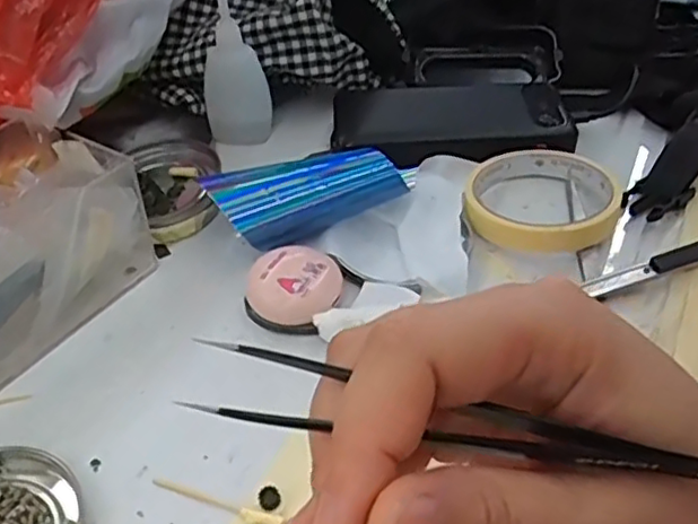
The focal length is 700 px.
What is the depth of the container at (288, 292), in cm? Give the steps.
Edge pixels: (246, 286), (343, 286)
True size ≈ 5.0 cm
Size in pixels = 343 - 246 = 97 px
Depth = focal length × true size / size in pixels = 700 × 5.0 / 97 = 36.1 cm
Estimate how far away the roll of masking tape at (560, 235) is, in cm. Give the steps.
Edge pixels: (463, 201), (621, 201)
True size ≈ 9.3 cm
Size in pixels = 621 - 463 = 158 px
Depth = focal length × true size / size in pixels = 700 × 9.3 / 158 = 41.2 cm
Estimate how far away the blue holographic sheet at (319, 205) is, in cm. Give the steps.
Edge pixels: (218, 209), (415, 171)
True size ≈ 11.3 cm
Size in pixels = √((415 - 218)² + (209 - 171)²) = 201 px
Depth = focal length × true size / size in pixels = 700 × 11.3 / 201 = 39.4 cm
